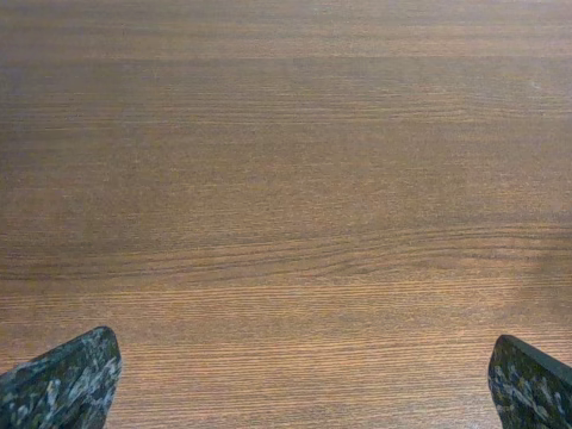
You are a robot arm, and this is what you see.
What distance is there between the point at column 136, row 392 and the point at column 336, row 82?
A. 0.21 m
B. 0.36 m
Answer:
B. 0.36 m
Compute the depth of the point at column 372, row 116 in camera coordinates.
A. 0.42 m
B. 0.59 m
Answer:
A. 0.42 m
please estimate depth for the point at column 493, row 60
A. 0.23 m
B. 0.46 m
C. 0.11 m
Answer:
B. 0.46 m
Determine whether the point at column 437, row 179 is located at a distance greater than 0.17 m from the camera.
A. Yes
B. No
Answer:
A. Yes
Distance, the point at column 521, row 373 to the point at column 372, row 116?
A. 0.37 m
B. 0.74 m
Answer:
A. 0.37 m
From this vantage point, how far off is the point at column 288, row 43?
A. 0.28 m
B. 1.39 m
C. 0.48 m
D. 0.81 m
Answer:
C. 0.48 m
